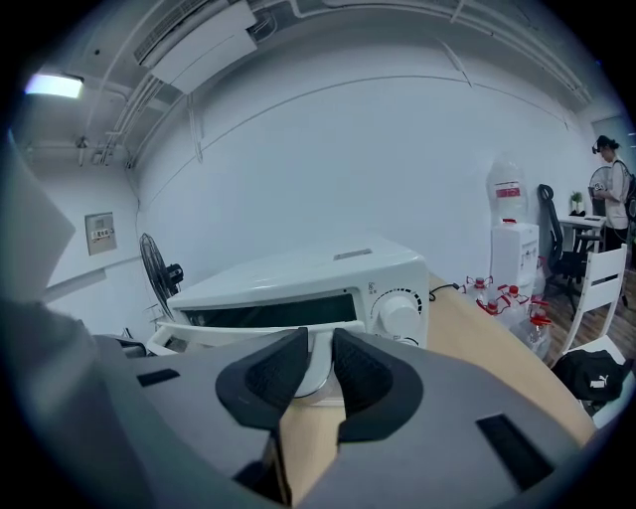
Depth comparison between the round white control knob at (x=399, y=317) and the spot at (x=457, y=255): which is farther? The spot at (x=457, y=255) is deeper.
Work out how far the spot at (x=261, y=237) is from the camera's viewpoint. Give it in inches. I'd estimate 45.4in.
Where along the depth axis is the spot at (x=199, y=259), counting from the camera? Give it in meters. 1.367m.
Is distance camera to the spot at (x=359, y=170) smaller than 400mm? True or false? false
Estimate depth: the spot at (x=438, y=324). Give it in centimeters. 33.2cm or so.
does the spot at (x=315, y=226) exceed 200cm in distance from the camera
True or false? false
